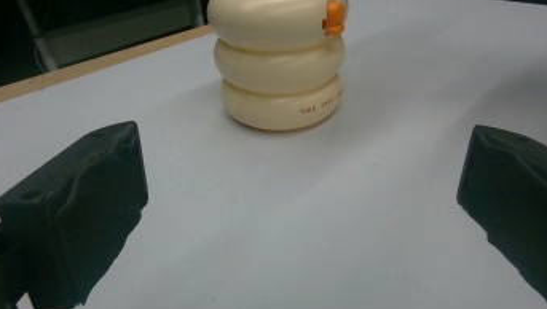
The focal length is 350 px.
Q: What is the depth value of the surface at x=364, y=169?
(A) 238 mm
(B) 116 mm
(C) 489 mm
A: (A) 238 mm
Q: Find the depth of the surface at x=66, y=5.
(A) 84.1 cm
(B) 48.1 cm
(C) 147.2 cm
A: (C) 147.2 cm
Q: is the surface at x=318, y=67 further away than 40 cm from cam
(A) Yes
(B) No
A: (B) No
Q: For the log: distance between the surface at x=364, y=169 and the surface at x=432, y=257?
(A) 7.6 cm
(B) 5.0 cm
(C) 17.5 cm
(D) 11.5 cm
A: (A) 7.6 cm
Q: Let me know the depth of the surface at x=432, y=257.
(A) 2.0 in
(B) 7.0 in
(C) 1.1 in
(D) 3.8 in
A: (B) 7.0 in
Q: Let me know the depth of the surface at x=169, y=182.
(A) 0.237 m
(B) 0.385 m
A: (A) 0.237 m
